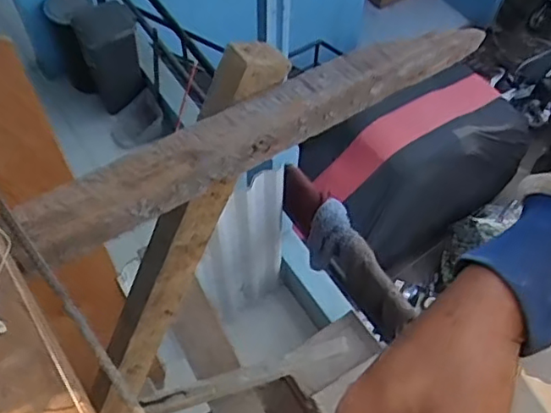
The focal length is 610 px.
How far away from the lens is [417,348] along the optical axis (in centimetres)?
30.2

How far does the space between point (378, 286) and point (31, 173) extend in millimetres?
1563

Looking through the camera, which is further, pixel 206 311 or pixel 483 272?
pixel 206 311

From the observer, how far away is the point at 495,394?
28.4cm

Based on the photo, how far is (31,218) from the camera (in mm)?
478

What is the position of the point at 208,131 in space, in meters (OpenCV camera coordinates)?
(-0.058, -0.064, 0.526)

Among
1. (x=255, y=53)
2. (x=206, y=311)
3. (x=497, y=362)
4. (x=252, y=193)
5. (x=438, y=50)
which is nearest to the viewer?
(x=497, y=362)

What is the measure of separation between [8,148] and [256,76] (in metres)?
1.06

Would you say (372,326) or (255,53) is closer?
(255,53)

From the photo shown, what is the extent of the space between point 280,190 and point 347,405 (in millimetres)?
2462

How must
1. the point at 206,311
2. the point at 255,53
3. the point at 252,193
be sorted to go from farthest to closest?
the point at 252,193
the point at 206,311
the point at 255,53

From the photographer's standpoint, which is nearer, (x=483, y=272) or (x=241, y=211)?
(x=483, y=272)

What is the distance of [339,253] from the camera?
8.612 feet

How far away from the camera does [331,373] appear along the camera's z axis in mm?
2362

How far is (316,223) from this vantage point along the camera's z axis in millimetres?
2497

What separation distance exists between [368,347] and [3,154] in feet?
5.21

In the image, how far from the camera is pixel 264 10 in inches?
86.50

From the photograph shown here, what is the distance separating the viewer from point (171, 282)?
0.71 meters

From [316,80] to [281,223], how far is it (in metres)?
2.41

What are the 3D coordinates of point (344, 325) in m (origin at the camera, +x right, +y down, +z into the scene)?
(0.284, 0.493, 2.525)

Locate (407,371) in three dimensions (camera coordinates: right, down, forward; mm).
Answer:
(64, 80, 294)

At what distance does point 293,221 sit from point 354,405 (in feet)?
8.78

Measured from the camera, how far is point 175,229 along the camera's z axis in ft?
2.09
